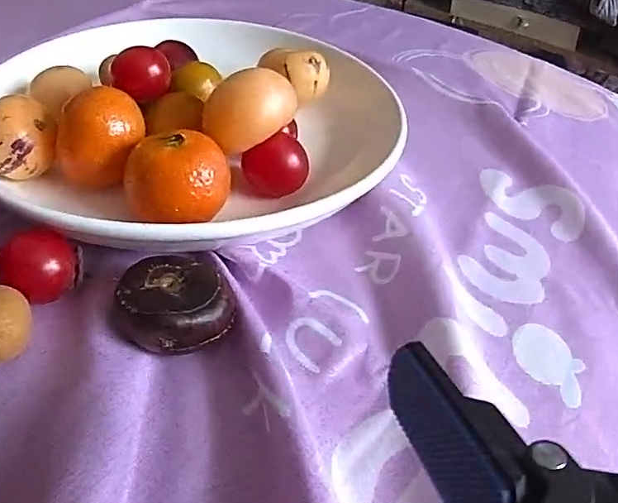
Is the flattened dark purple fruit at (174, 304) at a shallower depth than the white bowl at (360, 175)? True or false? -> true
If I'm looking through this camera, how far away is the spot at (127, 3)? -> 51.5 cm
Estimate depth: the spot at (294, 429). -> 15.4 cm
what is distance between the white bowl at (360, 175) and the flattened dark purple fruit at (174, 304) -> 10.2 cm
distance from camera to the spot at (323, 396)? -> 17.9 cm
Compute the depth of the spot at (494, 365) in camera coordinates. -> 20.1 cm
